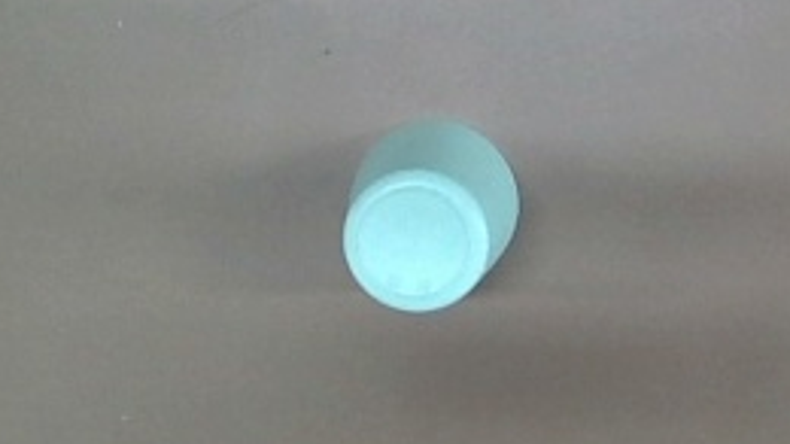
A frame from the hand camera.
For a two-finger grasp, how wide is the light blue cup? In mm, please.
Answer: 65 mm
